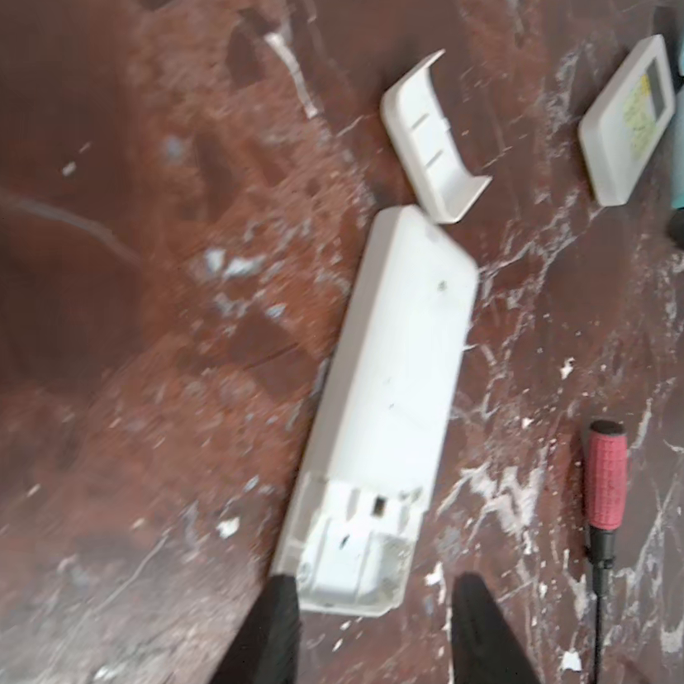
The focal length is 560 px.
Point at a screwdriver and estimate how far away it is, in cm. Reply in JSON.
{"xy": [607, 434], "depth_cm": 31.5}
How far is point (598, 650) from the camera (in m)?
0.341
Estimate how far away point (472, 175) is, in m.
0.253
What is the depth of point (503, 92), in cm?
27.1
